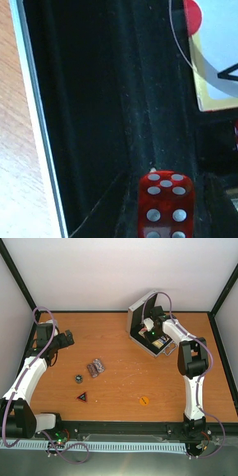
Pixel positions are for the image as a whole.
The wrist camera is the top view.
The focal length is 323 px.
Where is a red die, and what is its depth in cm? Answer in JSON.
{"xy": [167, 202], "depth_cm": 7.1}
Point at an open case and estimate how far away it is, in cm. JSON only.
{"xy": [26, 77], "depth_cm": 10.8}
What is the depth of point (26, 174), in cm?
14.4
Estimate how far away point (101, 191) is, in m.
0.123
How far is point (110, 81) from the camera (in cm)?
13.2
